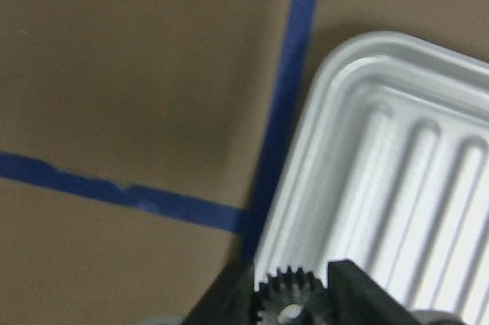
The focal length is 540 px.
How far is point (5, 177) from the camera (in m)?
0.207
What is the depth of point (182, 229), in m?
0.210
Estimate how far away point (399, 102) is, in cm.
21.0
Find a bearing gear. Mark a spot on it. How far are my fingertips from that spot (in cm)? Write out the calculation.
Where the fingertips would meet: at (289, 286), depth ≈ 16.0 cm
Bearing gear: at (295, 307), depth ≈ 13.7 cm
Ahead = object depth - fingertip depth = 13.7 - 16.0 = -2.3 cm
Right of the fingertips ≈ 0.0 cm
Down from the fingertips ≈ -0.3 cm
Distance = sqrt(ahead^2 + right^2 + down^2) = sqrt((-2.3)^2 + 0.0^2 + (-0.3)^2) = 2.3 cm
